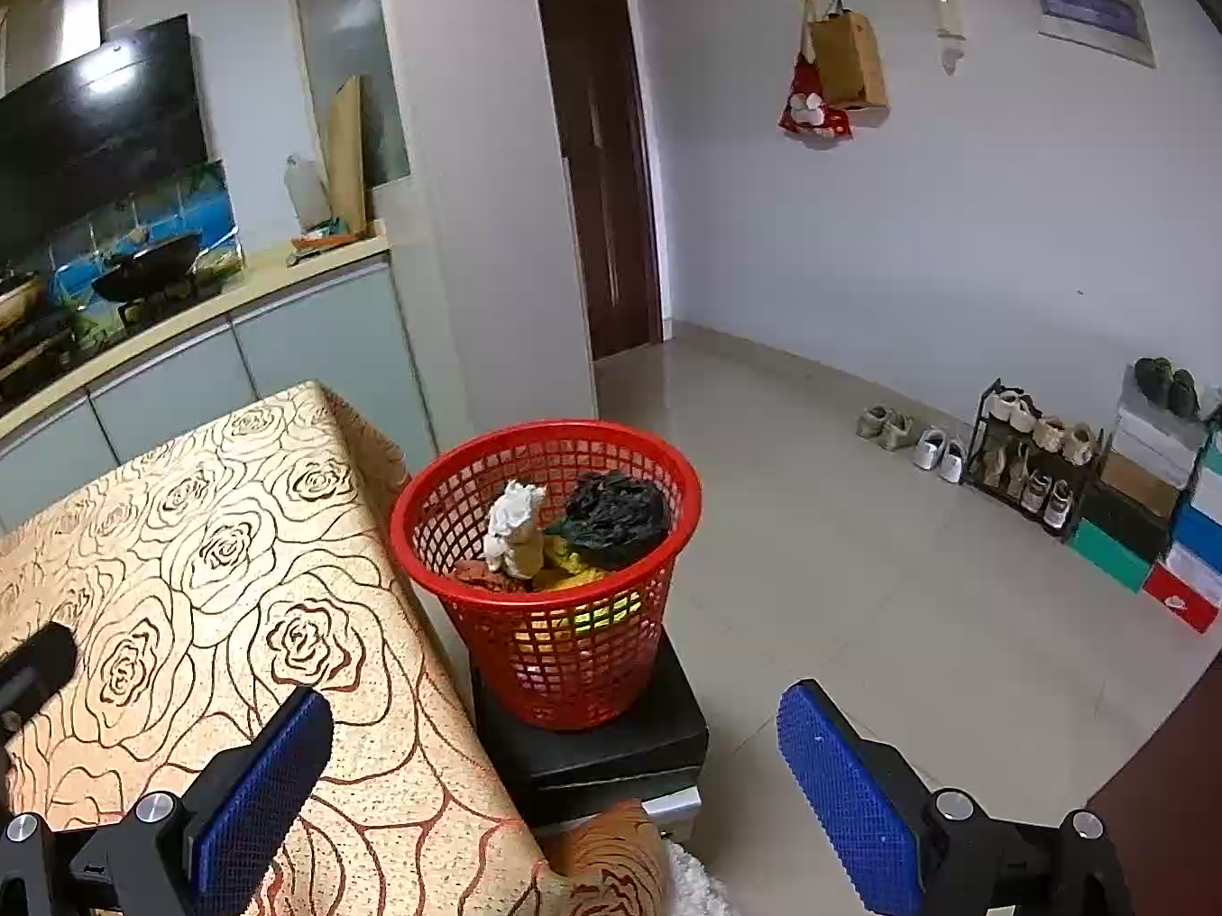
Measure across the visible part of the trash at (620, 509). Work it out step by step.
Actual size ≈ 6.9 cm
Endpoints: (586, 563), (640, 479)
Size in pixels = √((640 − 586)² + (563 − 479)²) = 100 px
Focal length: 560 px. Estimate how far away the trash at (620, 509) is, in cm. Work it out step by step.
Distance = focal length × actual size ÷ size in pixels = 560 × 6.9 ÷ 100 = 38.6 cm
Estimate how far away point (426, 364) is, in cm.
121.6
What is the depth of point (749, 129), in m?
1.539
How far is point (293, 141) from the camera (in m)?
1.211
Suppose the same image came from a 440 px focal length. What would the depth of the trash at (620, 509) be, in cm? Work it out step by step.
Distance = focal length × actual size ÷ size in pixels = 440 × 6.9 ÷ 100 = 30.4 cm
